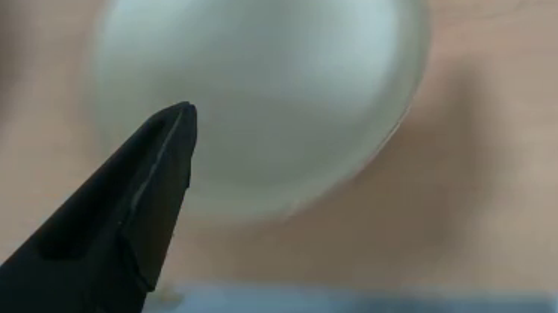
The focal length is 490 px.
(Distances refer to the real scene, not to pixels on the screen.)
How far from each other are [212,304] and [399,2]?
15.6cm

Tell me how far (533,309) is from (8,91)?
0.931 ft

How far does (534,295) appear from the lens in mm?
172

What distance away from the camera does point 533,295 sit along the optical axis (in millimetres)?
173

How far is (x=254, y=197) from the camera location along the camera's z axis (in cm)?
21.9

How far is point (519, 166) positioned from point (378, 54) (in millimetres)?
83

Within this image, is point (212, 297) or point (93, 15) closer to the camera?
point (212, 297)

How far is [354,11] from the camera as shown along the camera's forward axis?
0.766 ft

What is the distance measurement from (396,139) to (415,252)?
0.050 m

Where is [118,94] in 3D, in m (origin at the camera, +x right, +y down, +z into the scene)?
(-0.078, -0.031, 0.255)

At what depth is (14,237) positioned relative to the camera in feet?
0.823

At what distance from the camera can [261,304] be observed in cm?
20.3

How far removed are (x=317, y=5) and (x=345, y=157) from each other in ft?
0.282

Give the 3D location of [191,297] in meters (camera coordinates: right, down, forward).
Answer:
(-0.035, 0.058, 0.213)

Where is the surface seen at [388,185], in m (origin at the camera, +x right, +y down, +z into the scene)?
(0.047, 0.012, 0.204)

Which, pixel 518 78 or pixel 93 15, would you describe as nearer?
pixel 518 78

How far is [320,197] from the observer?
20.7 centimetres

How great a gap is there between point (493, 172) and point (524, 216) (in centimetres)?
2.2

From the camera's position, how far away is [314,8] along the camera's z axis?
0.810 ft

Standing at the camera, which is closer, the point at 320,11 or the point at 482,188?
the point at 482,188

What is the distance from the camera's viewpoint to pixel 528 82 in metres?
0.202
